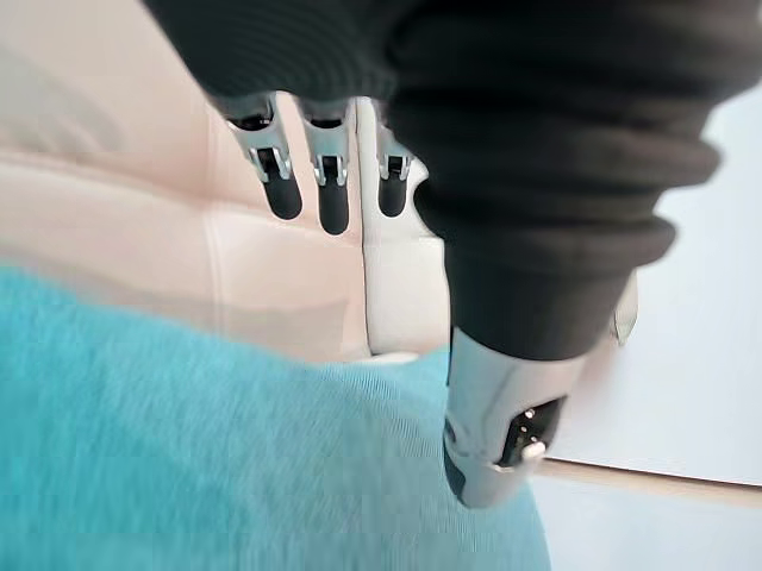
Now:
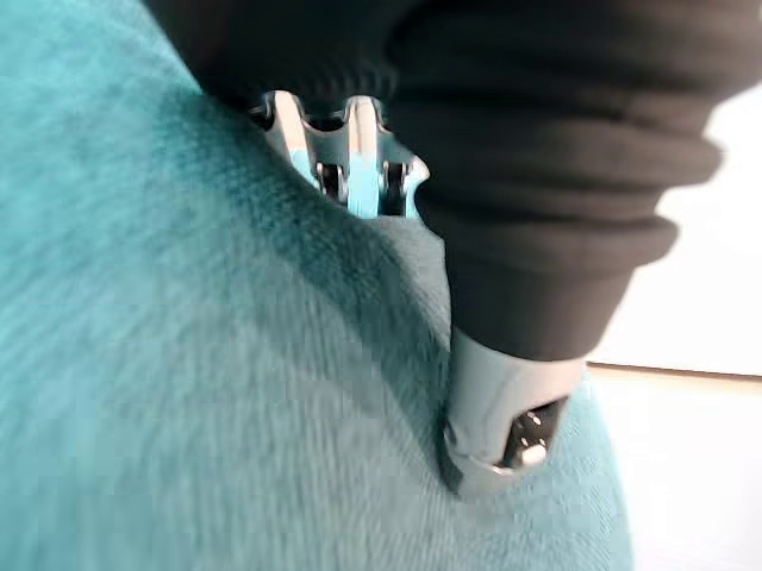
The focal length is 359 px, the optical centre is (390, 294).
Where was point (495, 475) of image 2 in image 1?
on the gripper
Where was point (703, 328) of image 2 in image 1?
[700, 446]
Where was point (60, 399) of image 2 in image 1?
out of view
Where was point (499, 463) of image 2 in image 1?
on the gripper
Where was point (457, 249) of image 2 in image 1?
on the gripper
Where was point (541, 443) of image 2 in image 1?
on the gripper
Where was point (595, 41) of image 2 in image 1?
on the gripper
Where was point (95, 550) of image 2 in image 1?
out of view
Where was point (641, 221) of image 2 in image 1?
on the gripper
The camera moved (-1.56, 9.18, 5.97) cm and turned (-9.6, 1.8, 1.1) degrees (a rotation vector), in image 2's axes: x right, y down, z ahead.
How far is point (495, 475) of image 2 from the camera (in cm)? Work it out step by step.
Same point in image 1: it moves with the camera, so can't triangulate
Depth ~ 8.1 cm
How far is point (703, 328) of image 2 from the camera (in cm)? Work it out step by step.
Same point in image 1: (700, 446)
Lens distortion: small
With the camera's turn undone = (700, 446) rotated by (9.6, -1.8, -1.1) degrees = (668, 371)
Disparity in y = 371 - 328 = 43 px
Pixels from centre = 371 - 294 = 77 px
Depth = (focal length * move down - pixels from centre * move ahead) / disparity = (359 * 9.18 - 77 * 5.97) / 43 = (3295.62 - 459.69) / 43 = 2835.93 / 43 = 66.0 cm
